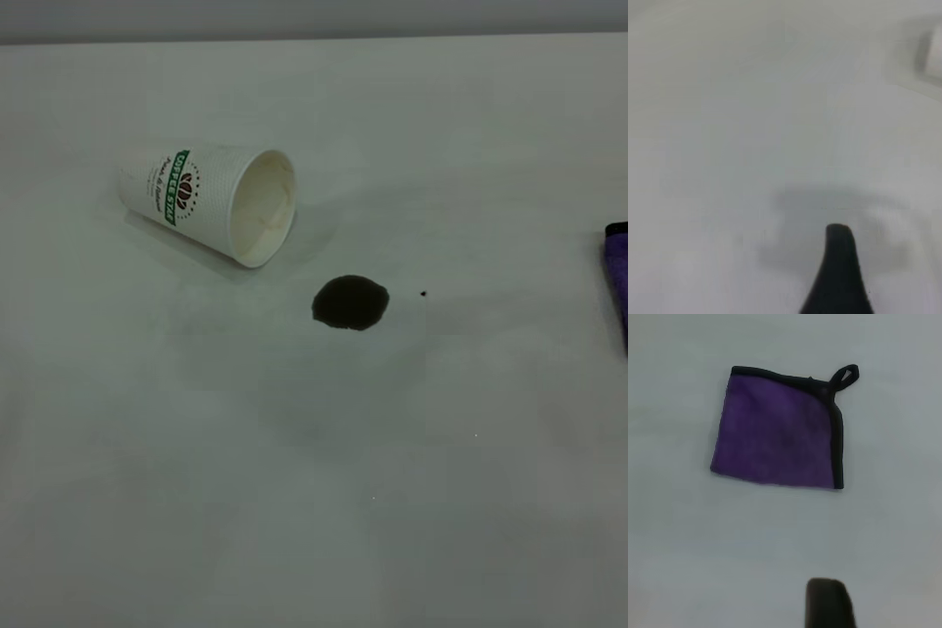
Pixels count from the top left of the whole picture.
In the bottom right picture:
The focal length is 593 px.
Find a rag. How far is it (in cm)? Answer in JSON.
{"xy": [779, 428], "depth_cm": 55.0}
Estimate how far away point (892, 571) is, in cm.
49.1
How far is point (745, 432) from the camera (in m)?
0.546
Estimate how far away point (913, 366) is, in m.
0.599
